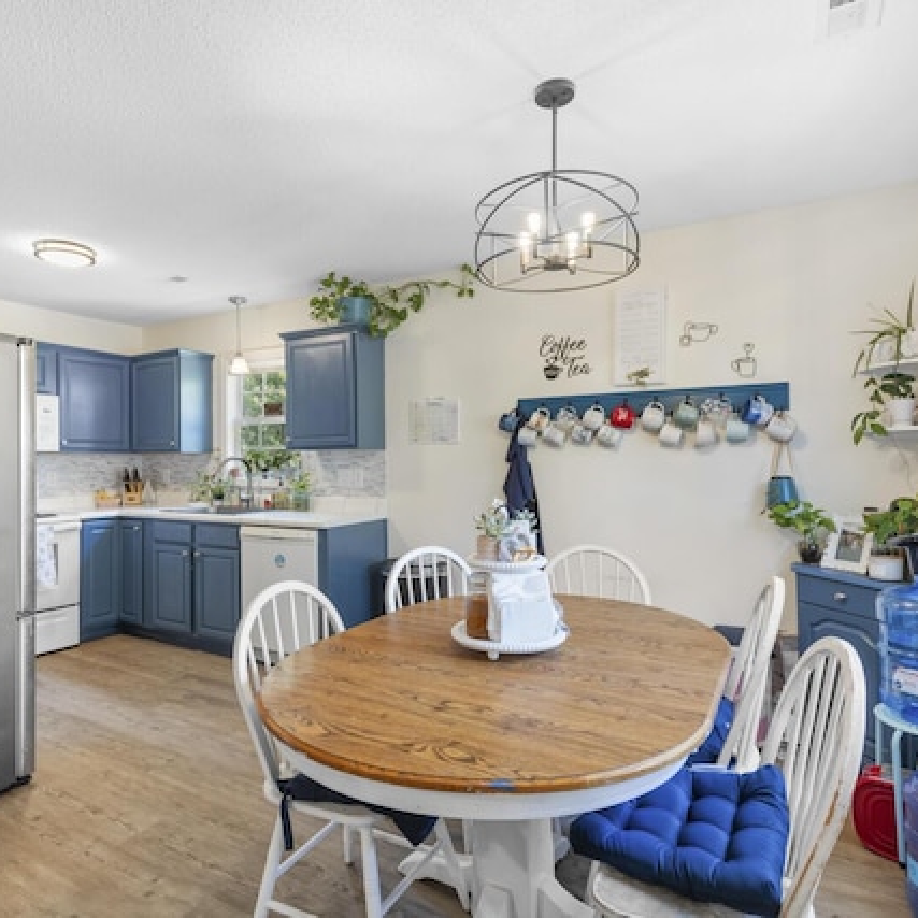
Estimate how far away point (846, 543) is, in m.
2.68
